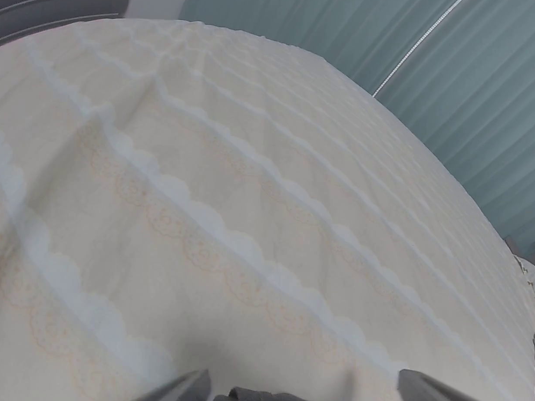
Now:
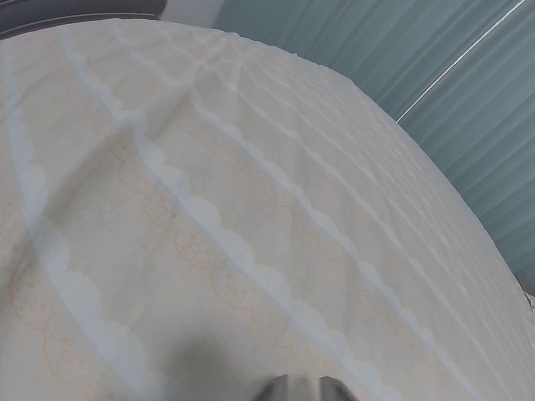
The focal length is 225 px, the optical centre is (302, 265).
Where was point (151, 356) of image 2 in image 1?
[129, 321]
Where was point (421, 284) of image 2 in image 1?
[402, 244]
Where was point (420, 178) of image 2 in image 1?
[398, 146]
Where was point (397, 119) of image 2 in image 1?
[374, 91]
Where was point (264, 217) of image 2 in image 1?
[233, 187]
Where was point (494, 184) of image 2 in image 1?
[477, 150]
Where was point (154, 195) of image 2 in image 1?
[125, 177]
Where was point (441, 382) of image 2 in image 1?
[430, 338]
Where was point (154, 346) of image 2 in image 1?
[131, 312]
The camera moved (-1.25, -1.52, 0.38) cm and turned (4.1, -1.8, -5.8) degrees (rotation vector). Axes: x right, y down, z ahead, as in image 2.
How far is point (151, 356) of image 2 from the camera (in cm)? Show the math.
Match in image 1: (129, 321)
Lens distortion: too large to triangulate
Estimated depth ≈ 7.8 cm
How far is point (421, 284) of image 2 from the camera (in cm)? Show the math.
Match in image 1: (402, 244)
Lens distortion: too large to triangulate
Estimated depth ≈ 22.8 cm
